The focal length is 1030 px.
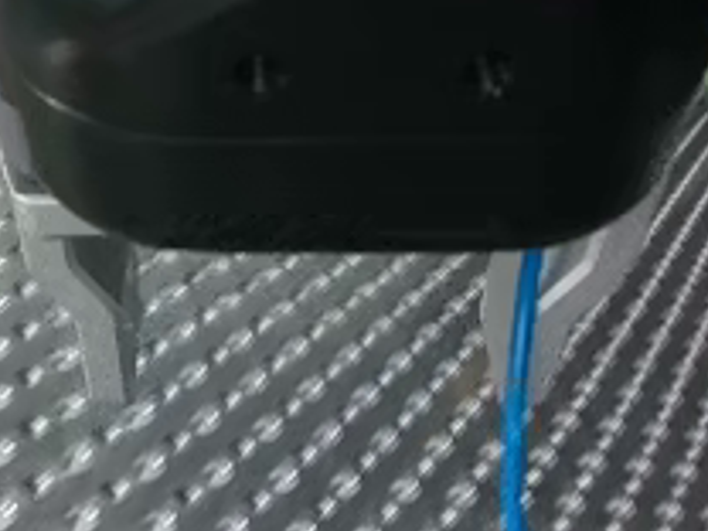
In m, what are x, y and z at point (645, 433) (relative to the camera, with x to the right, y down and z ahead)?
(0.104, 0.061, 0.385)

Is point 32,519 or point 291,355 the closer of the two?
point 32,519

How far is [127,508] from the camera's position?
25.3cm

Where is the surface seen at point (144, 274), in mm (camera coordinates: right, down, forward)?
(-70, 3, 340)

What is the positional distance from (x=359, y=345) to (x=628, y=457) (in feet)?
0.331

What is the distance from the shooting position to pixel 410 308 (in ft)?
1.287

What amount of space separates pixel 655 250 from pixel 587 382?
15.6 cm

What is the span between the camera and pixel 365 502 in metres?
0.293

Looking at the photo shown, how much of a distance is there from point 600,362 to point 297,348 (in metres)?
0.135

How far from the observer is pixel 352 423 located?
320mm

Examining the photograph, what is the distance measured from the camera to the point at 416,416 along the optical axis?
337 mm

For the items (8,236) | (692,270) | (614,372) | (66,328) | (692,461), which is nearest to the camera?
(66,328)

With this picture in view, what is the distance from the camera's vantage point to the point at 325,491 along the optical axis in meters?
0.289

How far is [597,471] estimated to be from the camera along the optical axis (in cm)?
35.4

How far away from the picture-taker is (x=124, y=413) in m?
0.283

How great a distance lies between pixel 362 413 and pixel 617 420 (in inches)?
4.32

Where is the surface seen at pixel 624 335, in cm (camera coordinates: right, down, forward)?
(11.2, 2.9, 44.5)

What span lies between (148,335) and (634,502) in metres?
0.168

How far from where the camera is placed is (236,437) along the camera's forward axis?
0.293 m

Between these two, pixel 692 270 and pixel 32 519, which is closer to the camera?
pixel 32 519

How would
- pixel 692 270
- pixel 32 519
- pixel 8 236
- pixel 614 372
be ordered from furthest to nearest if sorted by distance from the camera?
pixel 692 270 > pixel 614 372 > pixel 8 236 > pixel 32 519
